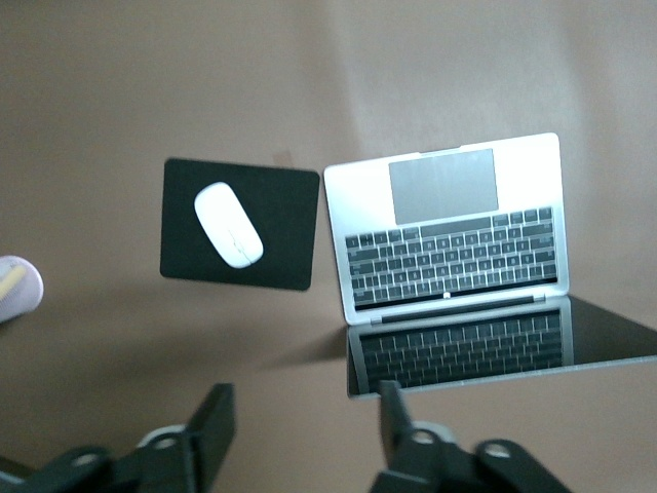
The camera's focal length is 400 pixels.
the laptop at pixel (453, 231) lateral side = Right.
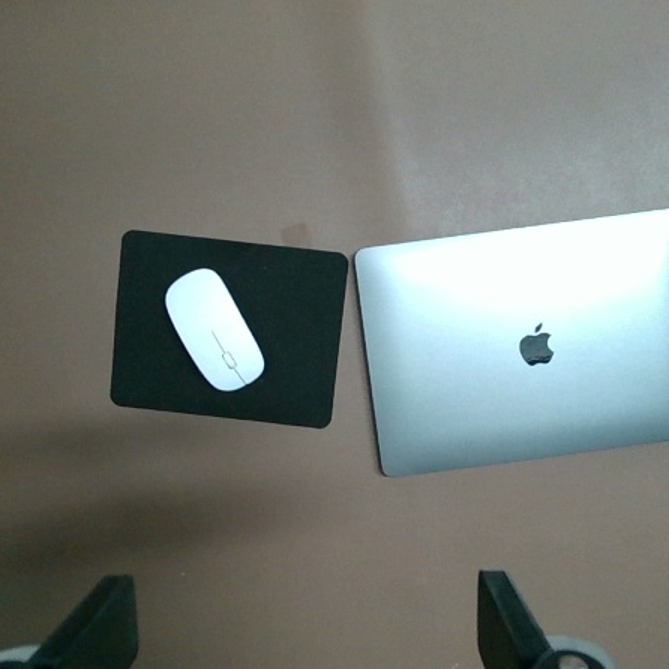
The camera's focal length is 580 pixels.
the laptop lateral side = Right.
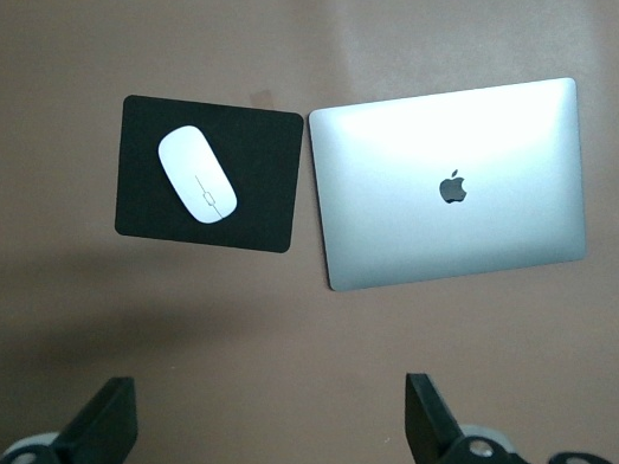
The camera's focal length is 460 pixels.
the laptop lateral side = Right.
